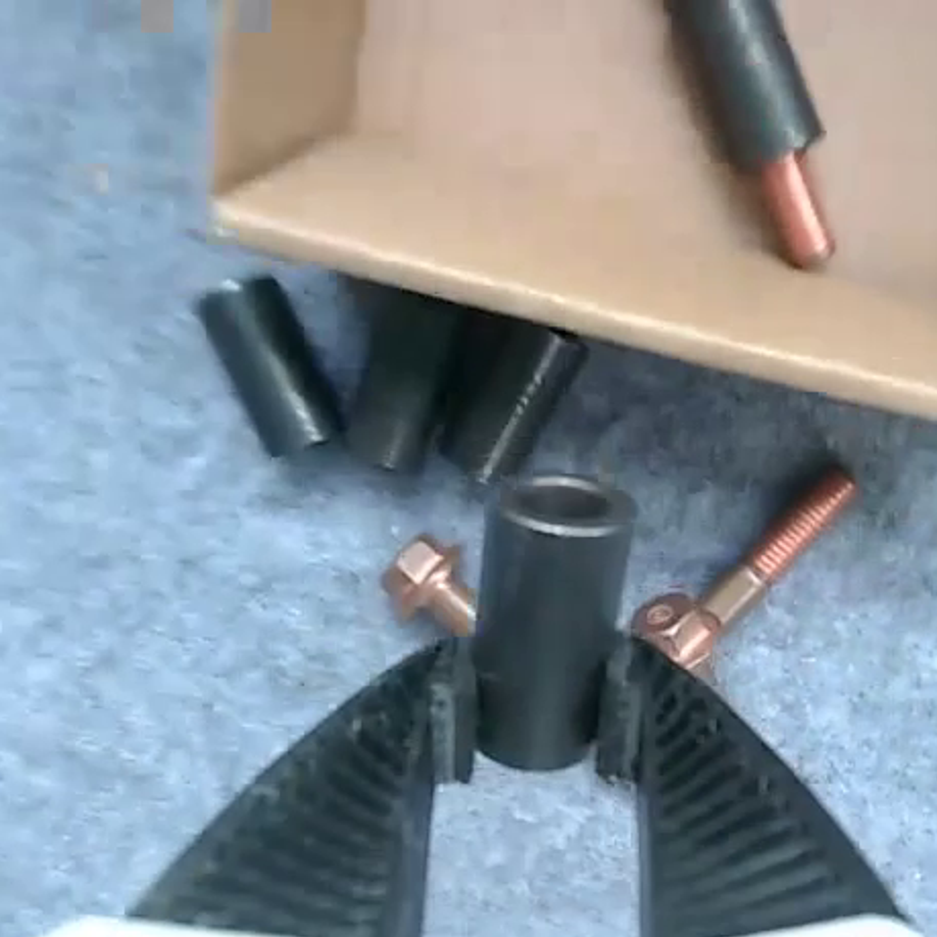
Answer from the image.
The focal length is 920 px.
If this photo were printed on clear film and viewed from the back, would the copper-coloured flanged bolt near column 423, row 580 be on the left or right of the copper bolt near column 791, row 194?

right

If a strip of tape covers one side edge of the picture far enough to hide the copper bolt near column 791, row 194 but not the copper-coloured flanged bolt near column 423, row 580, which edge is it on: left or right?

right

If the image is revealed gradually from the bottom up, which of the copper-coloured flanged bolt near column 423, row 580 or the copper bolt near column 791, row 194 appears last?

the copper bolt

